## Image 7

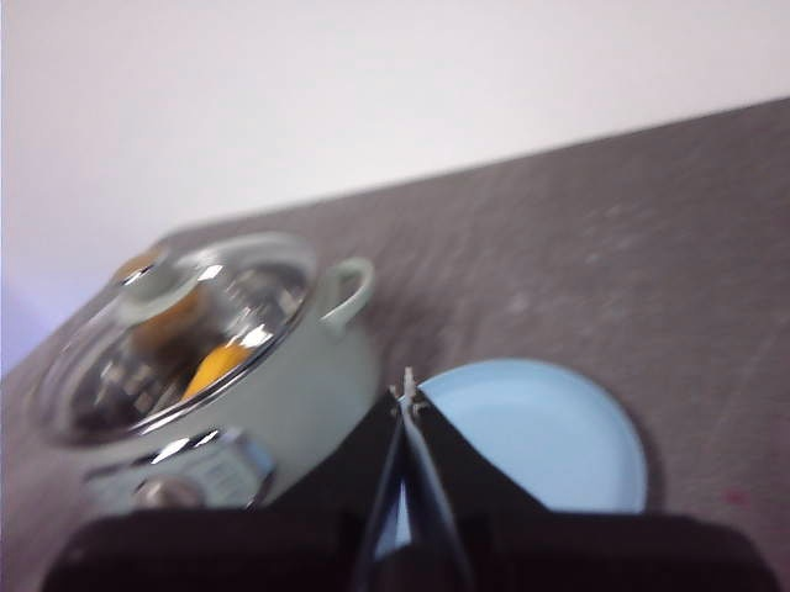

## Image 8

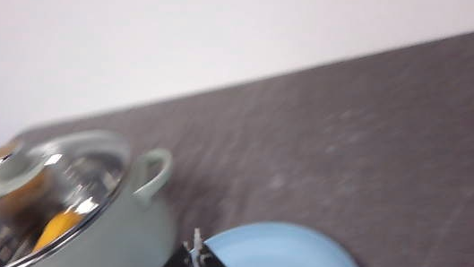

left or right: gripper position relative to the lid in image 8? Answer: right
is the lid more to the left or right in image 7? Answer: left
